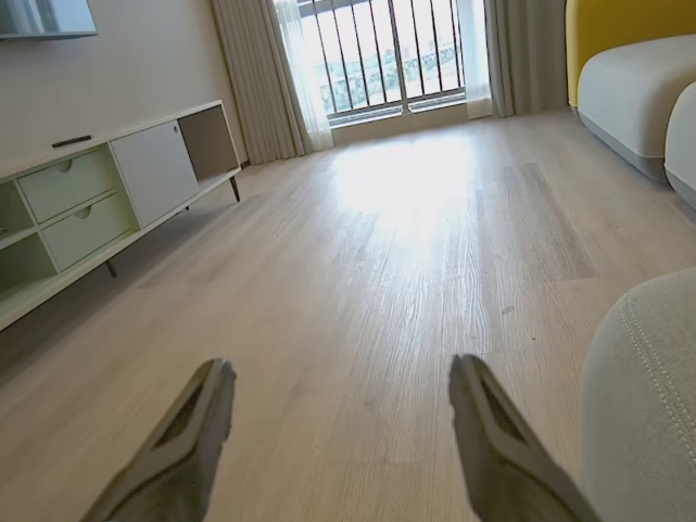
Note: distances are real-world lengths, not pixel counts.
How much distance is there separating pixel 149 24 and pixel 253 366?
7.609 feet

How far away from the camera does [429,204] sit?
2.067 m

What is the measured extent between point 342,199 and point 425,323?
50.05 inches

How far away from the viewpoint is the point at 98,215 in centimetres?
174.7

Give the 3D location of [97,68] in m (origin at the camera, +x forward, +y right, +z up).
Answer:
(2.371, -1.096, 0.839)

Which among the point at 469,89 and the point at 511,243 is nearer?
the point at 511,243

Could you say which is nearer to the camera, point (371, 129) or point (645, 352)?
point (645, 352)

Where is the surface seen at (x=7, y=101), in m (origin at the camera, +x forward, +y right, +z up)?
(1.877, -1.193, 0.558)

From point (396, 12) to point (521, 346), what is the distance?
311.4 centimetres

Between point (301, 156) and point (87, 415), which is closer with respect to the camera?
point (87, 415)

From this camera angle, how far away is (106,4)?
8.176ft

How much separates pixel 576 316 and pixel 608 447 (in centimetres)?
71.6

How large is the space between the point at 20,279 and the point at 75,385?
0.471m

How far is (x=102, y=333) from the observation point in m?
1.585

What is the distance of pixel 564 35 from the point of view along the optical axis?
3.347 metres

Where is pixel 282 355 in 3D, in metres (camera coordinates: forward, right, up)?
(1.232, -0.149, -0.219)

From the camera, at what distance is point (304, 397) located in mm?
1051

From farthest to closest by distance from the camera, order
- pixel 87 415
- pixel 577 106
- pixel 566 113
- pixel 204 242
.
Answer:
1. pixel 566 113
2. pixel 577 106
3. pixel 204 242
4. pixel 87 415

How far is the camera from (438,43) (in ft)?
11.983

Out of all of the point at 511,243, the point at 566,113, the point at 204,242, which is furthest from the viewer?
the point at 566,113

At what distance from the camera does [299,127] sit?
12.188ft

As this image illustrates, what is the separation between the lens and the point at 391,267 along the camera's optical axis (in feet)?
5.172

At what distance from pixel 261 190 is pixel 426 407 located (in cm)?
219.8
